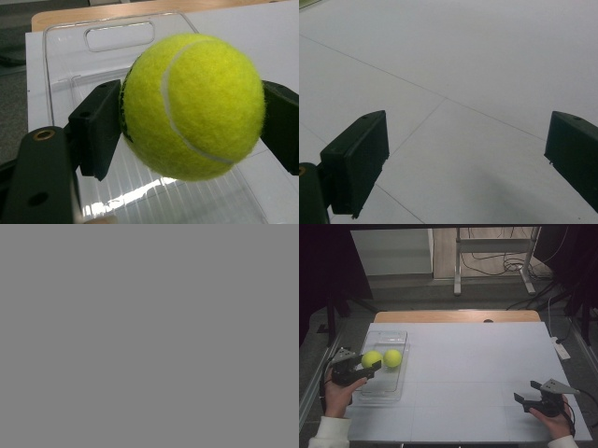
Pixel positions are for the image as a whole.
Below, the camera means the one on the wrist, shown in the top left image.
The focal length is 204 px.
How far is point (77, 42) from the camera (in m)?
0.250
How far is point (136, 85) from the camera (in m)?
0.086
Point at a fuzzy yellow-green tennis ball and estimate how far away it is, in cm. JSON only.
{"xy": [192, 106], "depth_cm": 7.8}
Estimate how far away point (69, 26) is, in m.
0.220
